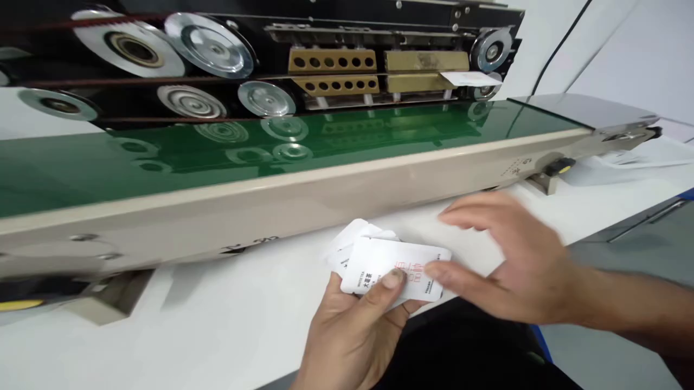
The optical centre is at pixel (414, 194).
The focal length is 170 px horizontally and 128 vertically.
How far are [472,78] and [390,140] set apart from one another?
152 mm

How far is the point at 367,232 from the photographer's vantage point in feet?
0.52

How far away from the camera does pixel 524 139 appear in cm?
19.1

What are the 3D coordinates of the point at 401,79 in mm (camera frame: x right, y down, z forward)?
(-16, -191, 215)

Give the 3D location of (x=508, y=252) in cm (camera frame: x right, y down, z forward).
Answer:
(5.6, 4.5, 10.2)

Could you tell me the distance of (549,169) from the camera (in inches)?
9.78

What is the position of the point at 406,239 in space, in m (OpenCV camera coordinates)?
(-0.010, 0.083, 0.242)

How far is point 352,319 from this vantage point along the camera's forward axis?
0.12 m

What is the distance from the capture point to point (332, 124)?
240 mm

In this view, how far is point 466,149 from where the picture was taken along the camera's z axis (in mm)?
168

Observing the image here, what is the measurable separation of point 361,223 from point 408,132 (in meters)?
0.22

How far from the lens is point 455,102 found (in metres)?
0.28

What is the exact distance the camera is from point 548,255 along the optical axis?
3.76 inches

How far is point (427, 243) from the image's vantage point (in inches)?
9.61
